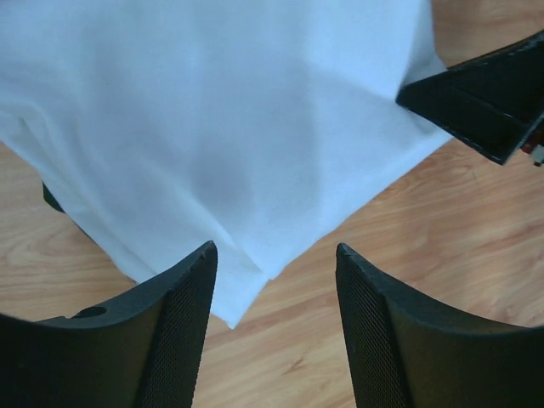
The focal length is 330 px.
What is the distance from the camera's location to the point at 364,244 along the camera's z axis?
0.309 meters

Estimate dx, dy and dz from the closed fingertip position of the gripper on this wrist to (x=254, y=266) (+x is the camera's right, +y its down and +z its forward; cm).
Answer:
(-1.3, 1.7, 6.0)

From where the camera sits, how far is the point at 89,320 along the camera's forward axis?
0.064 m

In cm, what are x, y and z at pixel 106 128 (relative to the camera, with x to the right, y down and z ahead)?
(-8.8, -4.0, 17.0)

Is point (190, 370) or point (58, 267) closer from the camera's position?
point (190, 370)

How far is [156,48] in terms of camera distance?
0.554ft

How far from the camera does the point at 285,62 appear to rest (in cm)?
19.0

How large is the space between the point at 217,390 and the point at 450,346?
28.0cm

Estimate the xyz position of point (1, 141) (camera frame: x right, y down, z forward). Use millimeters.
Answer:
(-144, -34, 170)

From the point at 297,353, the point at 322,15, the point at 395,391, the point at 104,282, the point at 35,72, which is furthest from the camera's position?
the point at 297,353

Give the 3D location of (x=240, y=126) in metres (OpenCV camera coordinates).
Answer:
(-0.022, -0.046, 0.191)

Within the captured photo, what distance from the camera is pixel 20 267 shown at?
191mm

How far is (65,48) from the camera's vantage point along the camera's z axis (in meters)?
0.156

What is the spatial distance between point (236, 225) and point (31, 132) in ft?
0.374

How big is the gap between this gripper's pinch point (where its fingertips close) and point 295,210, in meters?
0.064

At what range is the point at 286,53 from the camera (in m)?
0.188

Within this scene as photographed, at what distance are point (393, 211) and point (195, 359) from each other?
250mm

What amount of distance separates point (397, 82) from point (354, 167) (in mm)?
64

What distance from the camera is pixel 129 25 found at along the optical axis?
0.162 metres

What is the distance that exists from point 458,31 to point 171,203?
0.927ft

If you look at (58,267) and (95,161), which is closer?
(95,161)

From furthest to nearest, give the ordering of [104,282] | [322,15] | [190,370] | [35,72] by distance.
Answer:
[104,282], [322,15], [35,72], [190,370]

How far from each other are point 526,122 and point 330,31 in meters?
0.121

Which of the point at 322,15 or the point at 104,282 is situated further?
the point at 104,282

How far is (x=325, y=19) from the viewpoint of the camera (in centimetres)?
18.9

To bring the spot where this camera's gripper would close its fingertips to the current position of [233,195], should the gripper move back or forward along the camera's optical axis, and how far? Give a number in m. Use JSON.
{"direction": "forward", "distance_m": 0.047}

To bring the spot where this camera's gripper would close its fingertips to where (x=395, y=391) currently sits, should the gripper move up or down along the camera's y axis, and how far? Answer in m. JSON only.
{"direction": "down", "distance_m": 0.021}
